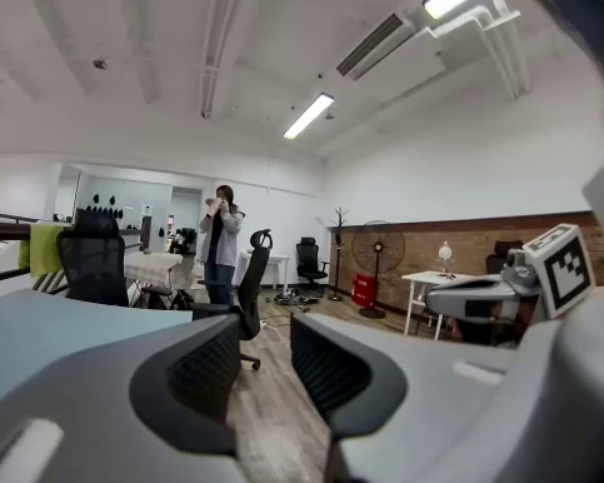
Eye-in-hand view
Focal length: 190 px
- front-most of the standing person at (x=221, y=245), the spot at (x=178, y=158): The standing person at (x=221, y=245).
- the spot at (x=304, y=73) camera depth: 2.1 meters.
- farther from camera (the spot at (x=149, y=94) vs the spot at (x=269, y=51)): The spot at (x=149, y=94).
